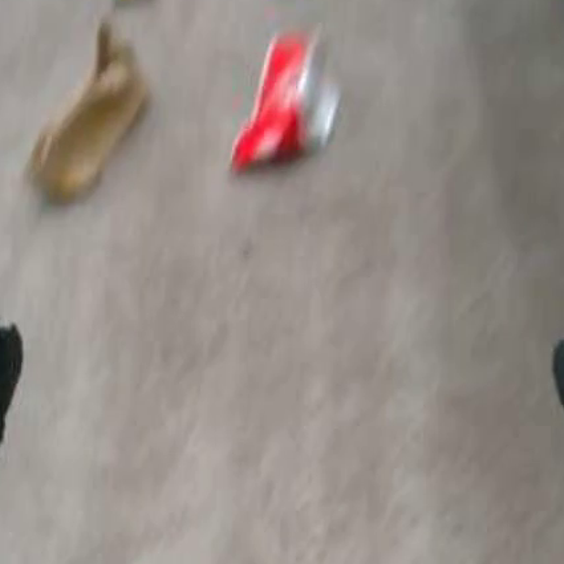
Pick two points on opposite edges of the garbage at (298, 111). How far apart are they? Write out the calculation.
Real span ≈ 8.6 cm
Opposite edges: (256, 96), (333, 124)
Span in pixels = √((333 − 256)² + (124 − 96)²) = 82 px
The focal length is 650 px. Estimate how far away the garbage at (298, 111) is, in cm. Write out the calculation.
Depth = focal length × real span / span in pixels = 650 × 8.6 / 82 = 68.2 cm
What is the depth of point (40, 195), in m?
0.71
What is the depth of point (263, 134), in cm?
66.6
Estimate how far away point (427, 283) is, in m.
0.56
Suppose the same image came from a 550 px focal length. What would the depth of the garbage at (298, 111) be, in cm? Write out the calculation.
Depth = focal length × real span / span in pixels = 550 × 8.6 / 82 = 57.7 cm
